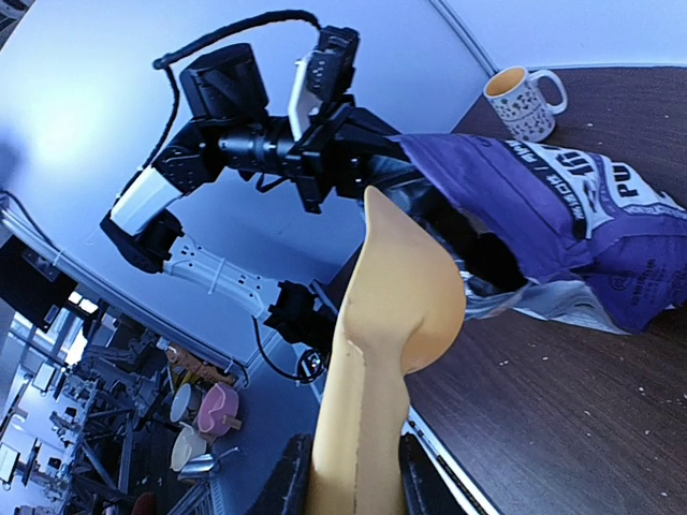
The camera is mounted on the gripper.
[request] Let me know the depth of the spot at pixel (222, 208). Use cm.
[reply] 73.4 centimetres or so.
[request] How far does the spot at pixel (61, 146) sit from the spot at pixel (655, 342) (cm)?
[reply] Just about 98.1 centimetres.
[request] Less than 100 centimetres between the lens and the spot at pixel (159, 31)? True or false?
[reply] True.
